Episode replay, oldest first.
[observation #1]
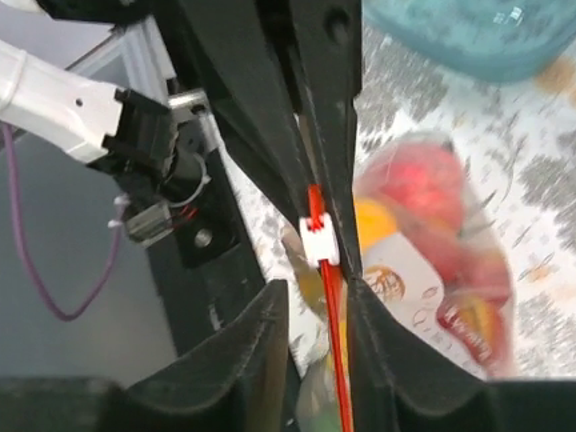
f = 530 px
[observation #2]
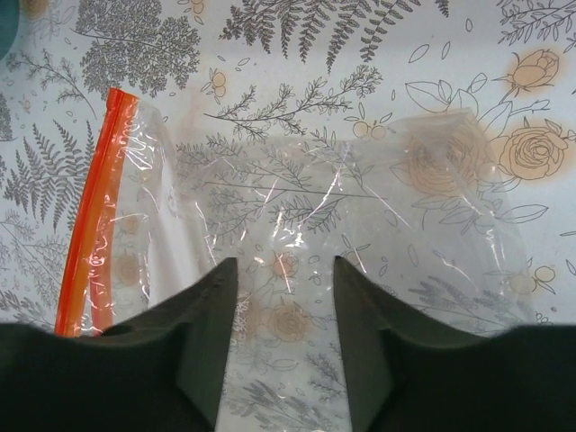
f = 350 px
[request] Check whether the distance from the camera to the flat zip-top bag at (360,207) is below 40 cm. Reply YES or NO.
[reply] YES
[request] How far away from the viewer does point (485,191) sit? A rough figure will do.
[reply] 18 cm
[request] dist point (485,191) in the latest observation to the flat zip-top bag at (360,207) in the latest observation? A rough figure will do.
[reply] 7 cm
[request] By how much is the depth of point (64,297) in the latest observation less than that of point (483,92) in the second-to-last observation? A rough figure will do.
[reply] 33 cm
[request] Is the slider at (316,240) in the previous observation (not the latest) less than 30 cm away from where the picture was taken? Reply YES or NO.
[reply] YES
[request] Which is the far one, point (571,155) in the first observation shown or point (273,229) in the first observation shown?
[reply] point (273,229) in the first observation shown
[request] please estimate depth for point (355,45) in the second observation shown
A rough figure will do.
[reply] 20 cm
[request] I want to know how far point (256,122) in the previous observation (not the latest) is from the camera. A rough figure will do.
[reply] 16 cm
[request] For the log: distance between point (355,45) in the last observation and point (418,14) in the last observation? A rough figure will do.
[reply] 4 cm
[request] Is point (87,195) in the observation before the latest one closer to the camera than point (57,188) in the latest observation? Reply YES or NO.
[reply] NO
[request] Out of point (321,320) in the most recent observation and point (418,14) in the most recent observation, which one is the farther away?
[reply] point (321,320) in the most recent observation
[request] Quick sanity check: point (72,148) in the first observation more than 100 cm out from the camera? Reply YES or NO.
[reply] NO
